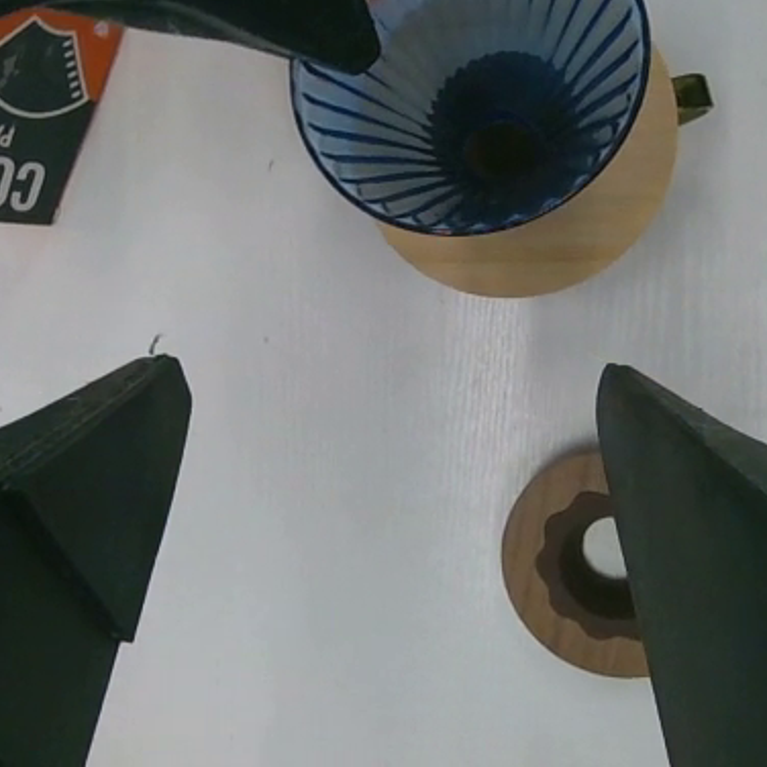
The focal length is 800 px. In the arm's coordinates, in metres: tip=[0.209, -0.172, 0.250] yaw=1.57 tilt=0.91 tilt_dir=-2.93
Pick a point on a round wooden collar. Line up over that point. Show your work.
Round wooden collar: at (578, 612)
Spot straight below the gripper: (544, 315)
Offset right in the image ≈ 0.020 m
Offset up in the image ≈ -0.131 m
Image right, in the arm's axes = (cos(yaw), sin(yaw)) = (cos(1.57), sin(1.57)) = (0.001, 1.000)
Image up, in the arm's axes = (-sin(yaw), cos(yaw)) = (-1.000, 0.001)
Move = offset right × image right + offset up × image up = 0.020 × (0.001, 1.000) + (-0.131) × (-1.000, 0.001) = (0.131, 0.020) m
Goal = tip + move = (0.209, -0.172) + (0.131, 0.020) = (0.340, -0.152) m
Distance to move = √(0.131² + 0.020²) = 0.133 m
Already lined up (within 0.02 m)? 0.133 ≥ 0.02, so no
